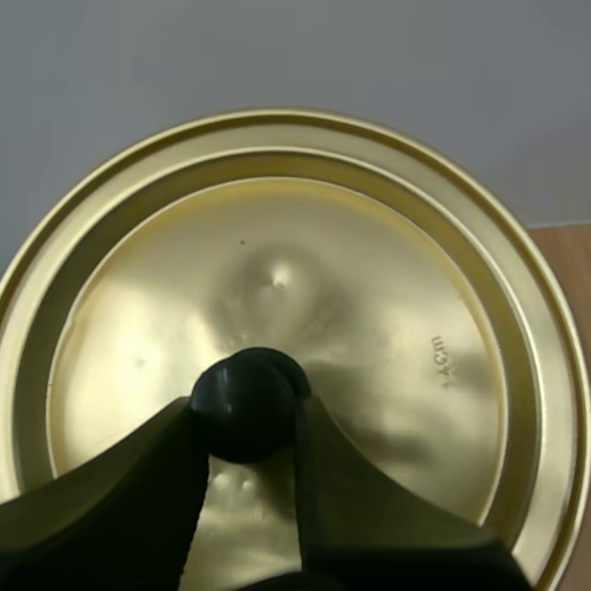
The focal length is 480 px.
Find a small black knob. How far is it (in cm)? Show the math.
Location: (244, 397)
Edges: (229, 358), (275, 451)
Size in pixels = √((275 − 229)² + (451 − 358)²) = 104 px
Real size ≈ 2.6 cm
Depth = focal length × real size ÷ size in pixels = 480 × 2.6 ÷ 104 = 12.0 cm
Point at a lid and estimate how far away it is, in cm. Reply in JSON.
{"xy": [314, 237], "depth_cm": 15.4}
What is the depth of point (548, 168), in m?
0.304
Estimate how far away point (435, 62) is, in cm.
23.0
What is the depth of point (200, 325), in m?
0.151
